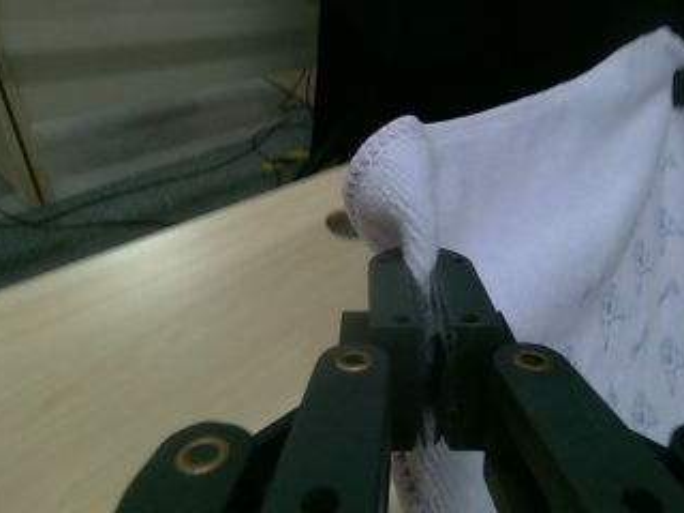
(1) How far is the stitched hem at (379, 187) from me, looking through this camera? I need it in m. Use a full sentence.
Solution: The stitched hem at (379, 187) has a depth from the camera of 0.112 m.
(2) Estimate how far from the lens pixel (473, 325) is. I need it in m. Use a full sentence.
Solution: Looking through the camera, pixel (473, 325) is about 0.076 m away.
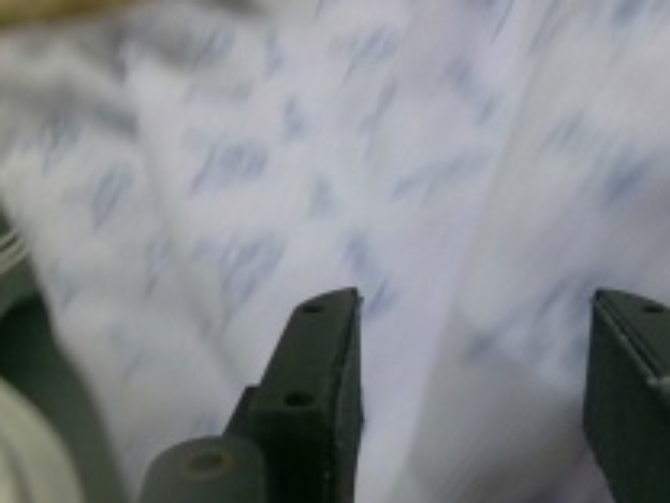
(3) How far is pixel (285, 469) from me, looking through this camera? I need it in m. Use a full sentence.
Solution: Pixel (285, 469) has a depth from the camera of 0.073 m.
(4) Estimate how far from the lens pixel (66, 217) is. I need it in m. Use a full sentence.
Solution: Looking through the camera, pixel (66, 217) is about 0.270 m away.
